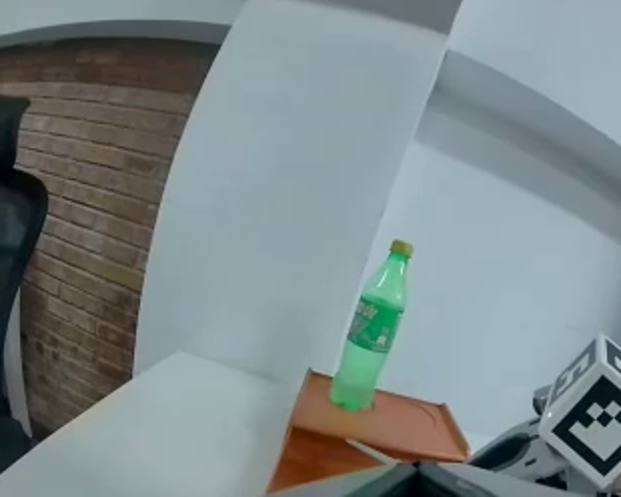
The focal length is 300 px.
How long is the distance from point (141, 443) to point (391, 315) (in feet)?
1.112

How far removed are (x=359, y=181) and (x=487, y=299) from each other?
0.421 metres

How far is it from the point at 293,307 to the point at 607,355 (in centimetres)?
46.8

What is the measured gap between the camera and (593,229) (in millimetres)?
571

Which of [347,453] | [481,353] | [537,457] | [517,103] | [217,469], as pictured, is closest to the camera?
[537,457]

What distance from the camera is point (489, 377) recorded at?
620 mm

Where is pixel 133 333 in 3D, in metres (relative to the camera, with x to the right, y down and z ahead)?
(-0.507, 0.213, 0.824)

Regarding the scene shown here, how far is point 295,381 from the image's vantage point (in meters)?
0.532

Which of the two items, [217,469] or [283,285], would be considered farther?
[283,285]

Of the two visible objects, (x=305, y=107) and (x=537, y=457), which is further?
(x=305, y=107)

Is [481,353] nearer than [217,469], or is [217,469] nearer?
[217,469]

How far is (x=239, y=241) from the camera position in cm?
55.6

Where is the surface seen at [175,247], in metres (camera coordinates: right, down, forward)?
(-0.252, -0.007, 0.583)

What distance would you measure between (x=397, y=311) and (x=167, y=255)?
0.446 m

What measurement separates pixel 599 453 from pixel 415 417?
1.014 feet

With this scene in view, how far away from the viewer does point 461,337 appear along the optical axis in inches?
25.10

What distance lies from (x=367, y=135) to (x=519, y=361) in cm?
64.9

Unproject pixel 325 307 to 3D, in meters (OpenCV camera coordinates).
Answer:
(0.024, 0.101, 0.524)

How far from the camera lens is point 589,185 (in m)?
0.576

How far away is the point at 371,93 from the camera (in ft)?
1.699

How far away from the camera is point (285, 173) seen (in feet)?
1.781

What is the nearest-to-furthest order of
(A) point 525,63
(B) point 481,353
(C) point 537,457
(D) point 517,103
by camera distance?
(C) point 537,457 → (A) point 525,63 → (D) point 517,103 → (B) point 481,353

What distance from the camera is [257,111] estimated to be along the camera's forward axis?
21.91 inches
